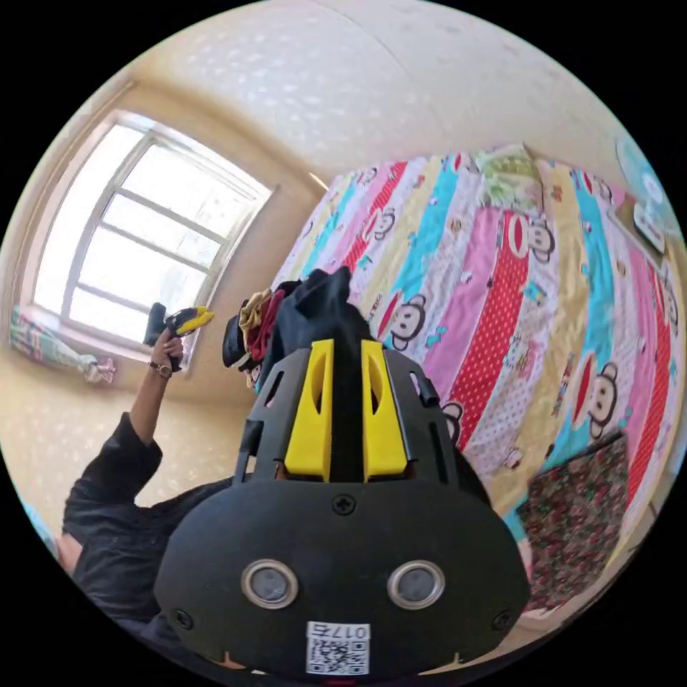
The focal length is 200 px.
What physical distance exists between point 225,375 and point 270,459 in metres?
1.844

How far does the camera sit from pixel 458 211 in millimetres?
538

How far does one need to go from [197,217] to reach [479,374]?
1.925 metres

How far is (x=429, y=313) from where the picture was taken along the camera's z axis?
53.7cm

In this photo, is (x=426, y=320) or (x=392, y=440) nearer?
(x=392, y=440)

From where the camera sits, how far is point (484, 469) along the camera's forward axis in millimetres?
344

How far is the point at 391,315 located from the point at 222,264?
140.9cm

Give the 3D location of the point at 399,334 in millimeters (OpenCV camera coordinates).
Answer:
(174, -47, 582)

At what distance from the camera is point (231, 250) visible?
1.286m

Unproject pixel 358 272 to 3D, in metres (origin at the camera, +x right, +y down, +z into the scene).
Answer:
(0.066, -0.305, 0.749)

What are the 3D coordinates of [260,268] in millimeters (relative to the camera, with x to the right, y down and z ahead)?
(-640, -641, 1431)

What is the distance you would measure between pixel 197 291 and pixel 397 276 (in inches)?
60.43

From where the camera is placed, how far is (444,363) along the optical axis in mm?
477

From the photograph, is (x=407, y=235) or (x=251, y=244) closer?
(x=407, y=235)

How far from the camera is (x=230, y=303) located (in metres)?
1.410

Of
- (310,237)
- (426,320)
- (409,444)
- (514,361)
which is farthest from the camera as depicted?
(310,237)

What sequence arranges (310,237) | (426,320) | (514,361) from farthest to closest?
(310,237), (426,320), (514,361)

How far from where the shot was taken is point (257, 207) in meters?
1.242

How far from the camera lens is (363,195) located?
0.877 m

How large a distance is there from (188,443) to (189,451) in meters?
0.072

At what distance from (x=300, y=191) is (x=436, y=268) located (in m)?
1.453

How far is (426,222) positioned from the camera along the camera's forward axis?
23.97 inches
